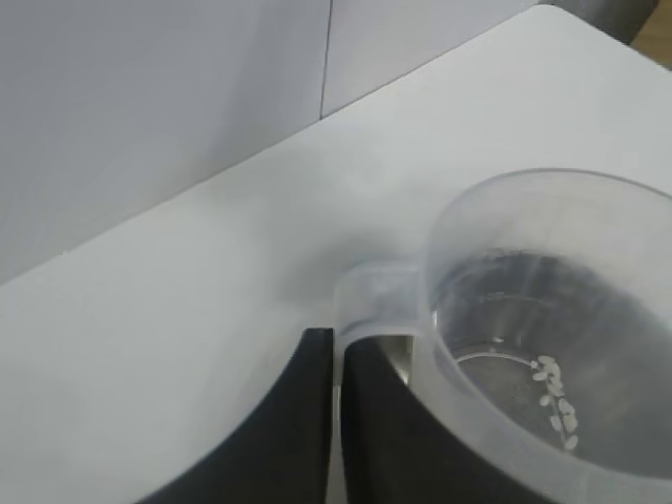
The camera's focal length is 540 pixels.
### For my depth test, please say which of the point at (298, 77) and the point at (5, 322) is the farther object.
point at (298, 77)

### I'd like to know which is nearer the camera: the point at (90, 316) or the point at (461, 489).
point at (461, 489)

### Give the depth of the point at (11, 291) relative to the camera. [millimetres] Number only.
421

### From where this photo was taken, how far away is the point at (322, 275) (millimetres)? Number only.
454

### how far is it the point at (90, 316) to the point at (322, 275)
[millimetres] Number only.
181

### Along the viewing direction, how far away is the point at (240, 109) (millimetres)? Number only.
468

